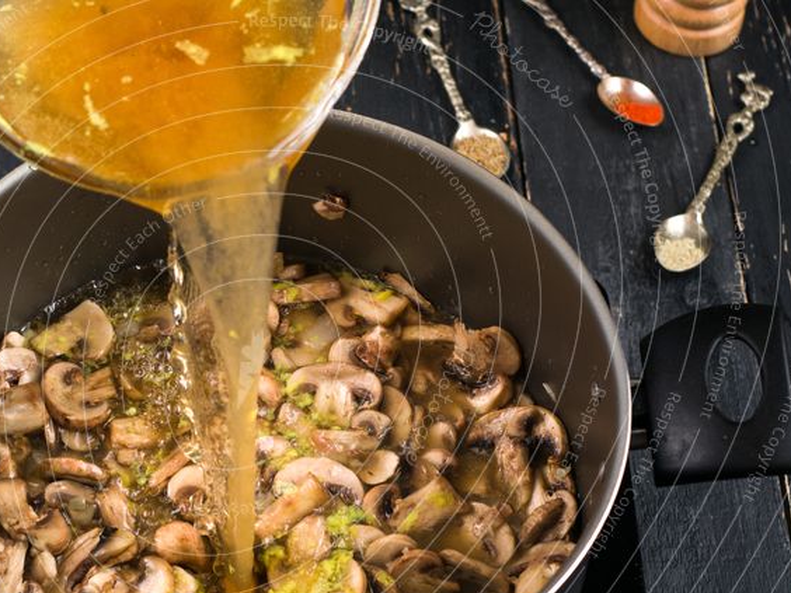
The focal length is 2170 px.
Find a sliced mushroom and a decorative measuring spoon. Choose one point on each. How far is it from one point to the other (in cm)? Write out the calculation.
Sliced mushroom: at (470, 349), depth ≈ 76.3 cm
Decorative measuring spoon: at (689, 226), depth ≈ 83.5 cm
Difference across the image ≈ 10.4 cm
Depth difference = 83.5 - 76.3 = 7.2 cm
Total distance = sqrt(difference across the image^2 + depth difference^2) = sqrt(10.4^2 + 7.2^2) = 12.6 cm
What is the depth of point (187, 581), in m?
0.71
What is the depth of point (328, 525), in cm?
72.5
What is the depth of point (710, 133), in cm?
86.3
